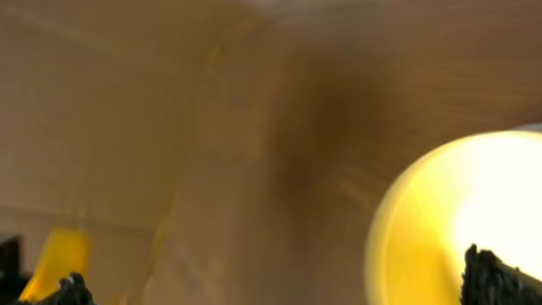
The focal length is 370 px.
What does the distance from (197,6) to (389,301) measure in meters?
0.808

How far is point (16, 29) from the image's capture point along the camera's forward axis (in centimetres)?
71.2

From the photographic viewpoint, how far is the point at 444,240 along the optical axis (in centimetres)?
19.9

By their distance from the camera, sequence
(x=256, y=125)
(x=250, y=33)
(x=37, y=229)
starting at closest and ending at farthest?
(x=256, y=125) → (x=250, y=33) → (x=37, y=229)

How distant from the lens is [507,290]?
77mm

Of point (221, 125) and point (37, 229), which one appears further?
point (37, 229)

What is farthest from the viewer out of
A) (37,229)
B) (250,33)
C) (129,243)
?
(129,243)

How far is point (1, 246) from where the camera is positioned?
0.332m

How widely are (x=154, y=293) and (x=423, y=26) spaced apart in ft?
2.514

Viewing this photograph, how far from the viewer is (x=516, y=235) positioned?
0.582ft

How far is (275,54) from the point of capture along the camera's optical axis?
589 mm

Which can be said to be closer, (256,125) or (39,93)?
(256,125)

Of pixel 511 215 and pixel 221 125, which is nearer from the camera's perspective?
pixel 511 215

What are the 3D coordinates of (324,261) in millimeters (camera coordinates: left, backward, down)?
(-53, -362, 107)

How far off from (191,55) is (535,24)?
728 millimetres

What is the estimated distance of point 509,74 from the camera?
25.3cm

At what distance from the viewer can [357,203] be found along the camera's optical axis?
34.4 centimetres

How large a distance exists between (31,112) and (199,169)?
1.173 feet

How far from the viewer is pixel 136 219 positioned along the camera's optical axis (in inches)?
34.14

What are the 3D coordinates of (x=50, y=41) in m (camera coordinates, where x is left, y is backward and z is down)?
(0.444, -0.740, -0.223)

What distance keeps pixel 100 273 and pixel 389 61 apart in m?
0.810

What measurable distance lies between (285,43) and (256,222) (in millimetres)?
269

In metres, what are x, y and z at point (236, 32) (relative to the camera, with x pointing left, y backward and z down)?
(0.072, -0.784, -0.251)
